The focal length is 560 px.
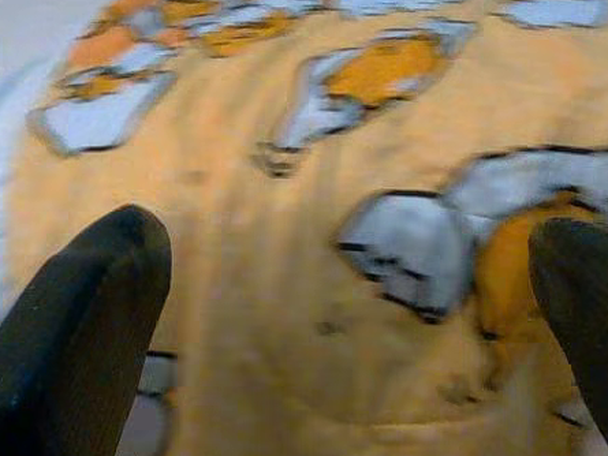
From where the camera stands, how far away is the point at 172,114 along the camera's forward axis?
487 mm

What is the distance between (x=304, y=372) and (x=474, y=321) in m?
0.14

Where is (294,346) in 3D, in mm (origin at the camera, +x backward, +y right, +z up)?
(-435, -7, -90)

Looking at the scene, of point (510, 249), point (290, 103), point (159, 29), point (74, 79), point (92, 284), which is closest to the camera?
point (92, 284)

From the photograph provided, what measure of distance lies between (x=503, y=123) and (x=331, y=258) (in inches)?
6.97

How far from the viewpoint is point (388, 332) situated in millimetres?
434

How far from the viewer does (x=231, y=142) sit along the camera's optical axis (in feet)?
1.46

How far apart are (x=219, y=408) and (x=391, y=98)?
293 mm

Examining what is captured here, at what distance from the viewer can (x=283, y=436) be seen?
1.565 ft

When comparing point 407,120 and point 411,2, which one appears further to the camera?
point 411,2

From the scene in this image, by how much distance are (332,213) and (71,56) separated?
459 mm

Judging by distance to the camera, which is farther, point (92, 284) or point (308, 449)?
point (308, 449)

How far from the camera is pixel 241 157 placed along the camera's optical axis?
1.415 ft

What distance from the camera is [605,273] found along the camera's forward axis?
8.0 centimetres

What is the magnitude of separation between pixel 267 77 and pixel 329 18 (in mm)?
183

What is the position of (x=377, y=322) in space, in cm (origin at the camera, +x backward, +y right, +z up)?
(-43.1, 5.7, -7.2)

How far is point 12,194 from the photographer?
0.46 metres

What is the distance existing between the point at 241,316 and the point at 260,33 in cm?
36.7

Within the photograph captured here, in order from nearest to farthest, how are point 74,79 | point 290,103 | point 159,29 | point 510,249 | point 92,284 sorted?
point 92,284 < point 510,249 < point 290,103 < point 74,79 < point 159,29

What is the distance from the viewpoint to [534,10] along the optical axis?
1.944ft

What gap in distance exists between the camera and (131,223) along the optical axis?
91 mm

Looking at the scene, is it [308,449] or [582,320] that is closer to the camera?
[582,320]

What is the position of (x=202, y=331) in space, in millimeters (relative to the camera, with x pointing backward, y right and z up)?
(-423, -76, -77)
